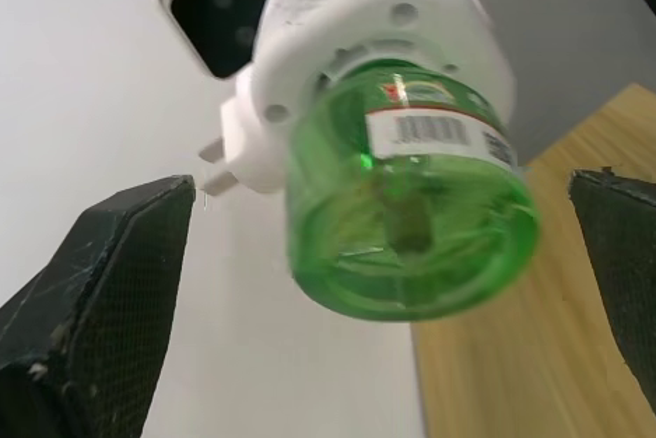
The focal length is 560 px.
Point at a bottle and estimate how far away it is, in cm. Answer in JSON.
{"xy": [411, 207], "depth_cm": 9.4}
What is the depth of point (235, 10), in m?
0.216
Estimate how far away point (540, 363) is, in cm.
37.7
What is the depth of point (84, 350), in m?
0.062
